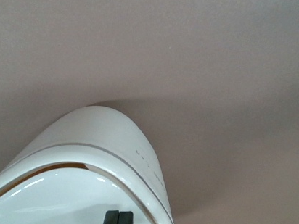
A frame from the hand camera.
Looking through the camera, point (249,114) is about 29.2 cm away.
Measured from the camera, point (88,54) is 26.7 cm away.
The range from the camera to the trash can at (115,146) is 17.8 cm.
